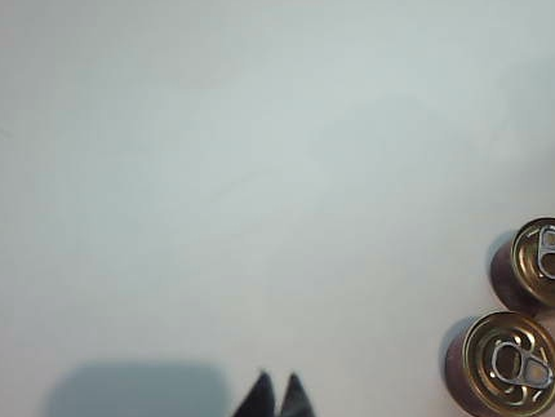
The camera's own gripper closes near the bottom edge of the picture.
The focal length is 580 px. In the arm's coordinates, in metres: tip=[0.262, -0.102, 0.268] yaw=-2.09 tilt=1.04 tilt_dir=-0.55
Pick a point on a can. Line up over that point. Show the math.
Can: pixel (502, 362)
Where the gripper would land: below the picture
Gap right in the picture ≈ 0.109 m
Gap up in the picture ≈ 0.053 m
Picture right, in the arm's axes = (cos(yaw), sin(yaw)) = (cos(-2.09), sin(-2.09)) = (-0.496, -0.868)
Picture up, in the arm's axes = (-sin(yaw), cos(yaw)) = (0.868, -0.496)
Move = gap right × picture right + gap up × picture up = 0.109 × (-0.496, -0.868) + 0.053 × (0.868, -0.496) = (-0.008, -0.121) m
Target = tip + move = (0.262, -0.102) + (-0.008, -0.121) = (0.254, -0.223) m
Distance to move = √((-0.008)² + (-0.121)²) = 0.121 m
Lined up already (within 0.02 m)? 0.121 ≥ 0.02, so no
